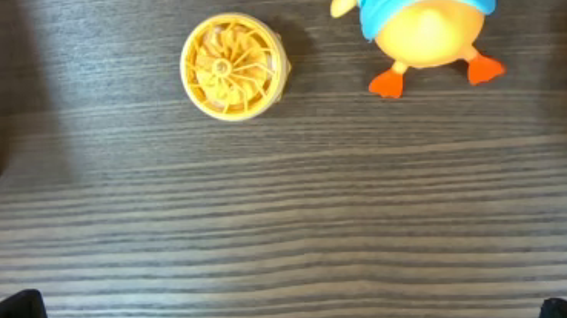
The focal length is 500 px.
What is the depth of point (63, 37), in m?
0.275
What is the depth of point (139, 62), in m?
0.270
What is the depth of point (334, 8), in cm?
22.4
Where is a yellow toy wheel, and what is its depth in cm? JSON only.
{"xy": [234, 57], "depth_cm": 23.7}
